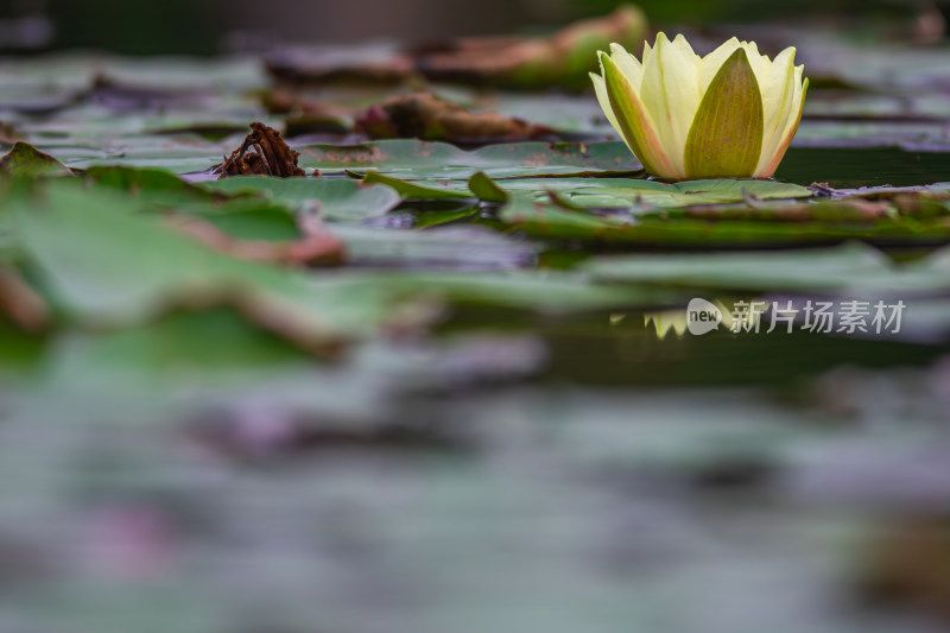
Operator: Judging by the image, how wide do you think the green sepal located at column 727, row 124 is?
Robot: 1.1 in
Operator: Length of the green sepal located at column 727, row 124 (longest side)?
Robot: 2.1 in
